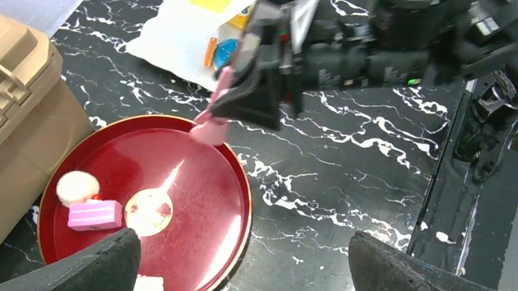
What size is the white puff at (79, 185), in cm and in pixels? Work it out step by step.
Actual size: about 5.5 cm
Edge pixels: (57, 194), (95, 179)
Size in pixels = sqrt((95 - 57)^2 + (194 - 179)^2) = 41 px
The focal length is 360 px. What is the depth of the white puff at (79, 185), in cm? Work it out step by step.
Depth = focal length * actual size / size in pixels = 360 * 5.5 / 41 = 48.3 cm
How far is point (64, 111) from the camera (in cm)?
48.4
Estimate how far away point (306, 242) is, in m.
0.502
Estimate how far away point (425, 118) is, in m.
0.568
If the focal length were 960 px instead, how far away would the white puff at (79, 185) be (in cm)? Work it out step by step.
Depth = focal length * actual size / size in pixels = 960 * 5.5 / 41 = 128.8 cm
